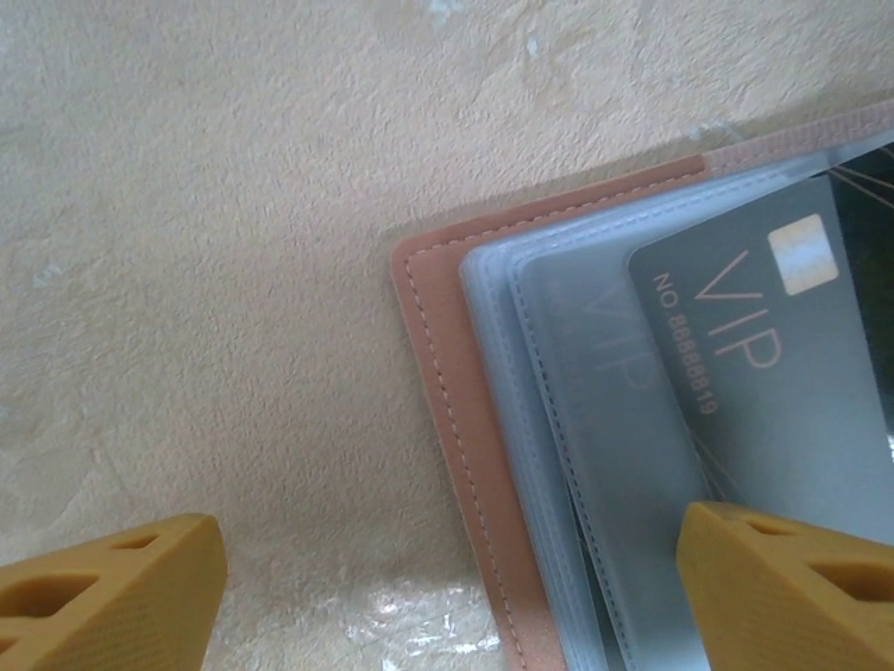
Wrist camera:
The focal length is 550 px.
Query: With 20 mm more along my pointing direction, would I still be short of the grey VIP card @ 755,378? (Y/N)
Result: N.
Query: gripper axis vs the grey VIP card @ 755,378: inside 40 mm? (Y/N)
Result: N.
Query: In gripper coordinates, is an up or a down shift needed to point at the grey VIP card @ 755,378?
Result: Up.
